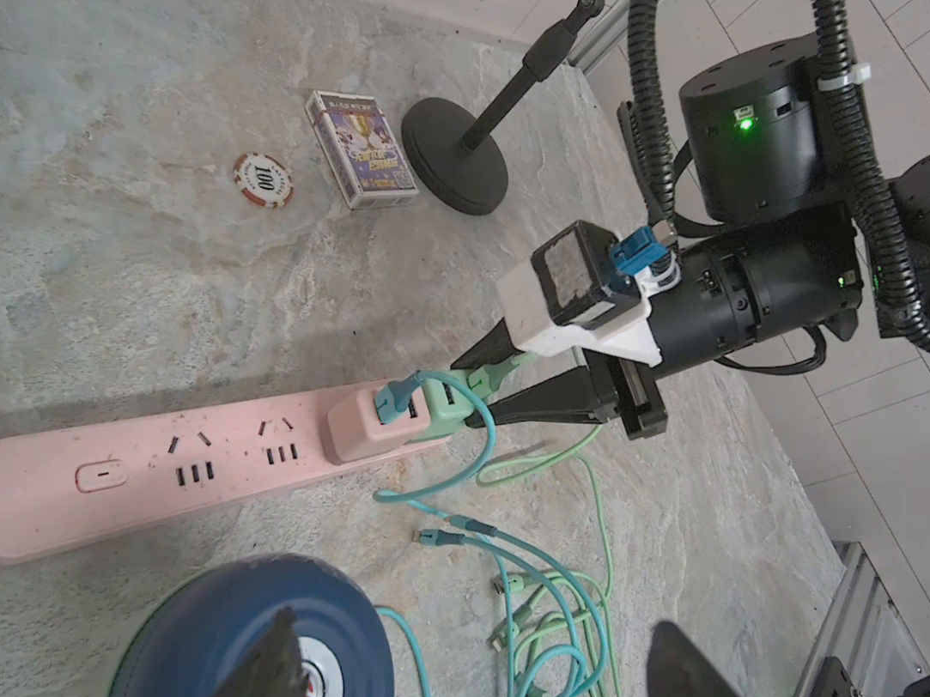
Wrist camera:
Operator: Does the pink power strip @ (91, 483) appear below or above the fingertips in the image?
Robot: The pink power strip @ (91, 483) appears above the fingertips in the image.
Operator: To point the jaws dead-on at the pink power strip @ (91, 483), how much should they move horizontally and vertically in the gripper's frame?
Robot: Move 16 cm to the left and 8 cm down.
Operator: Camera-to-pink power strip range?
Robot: It's roughly 24 cm from the lens.
